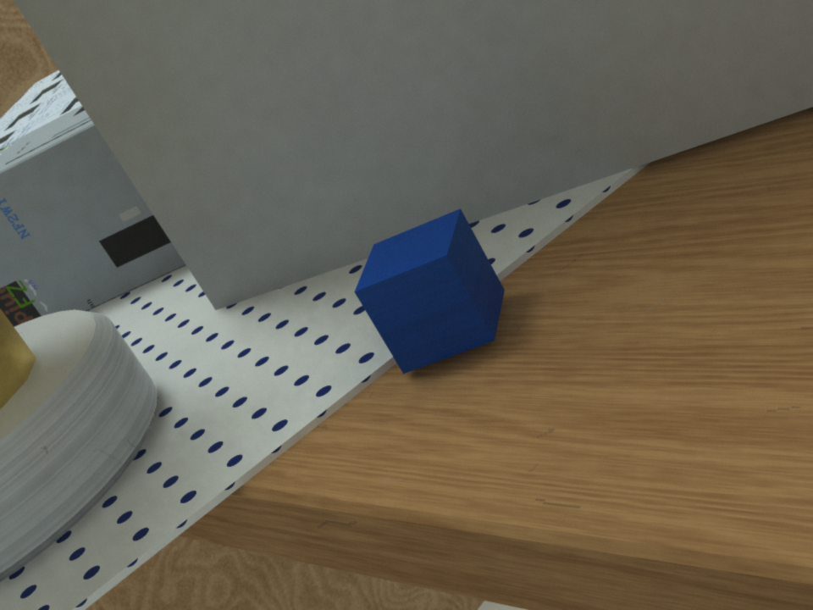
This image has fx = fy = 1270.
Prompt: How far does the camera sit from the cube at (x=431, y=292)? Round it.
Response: about 13 inches

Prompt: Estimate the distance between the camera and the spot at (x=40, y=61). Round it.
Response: about 43 inches

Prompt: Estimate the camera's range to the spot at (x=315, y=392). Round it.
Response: about 15 inches

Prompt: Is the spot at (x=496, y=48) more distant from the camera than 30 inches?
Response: no

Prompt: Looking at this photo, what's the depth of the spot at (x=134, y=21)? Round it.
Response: about 17 inches

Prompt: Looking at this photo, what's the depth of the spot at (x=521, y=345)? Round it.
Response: about 13 inches

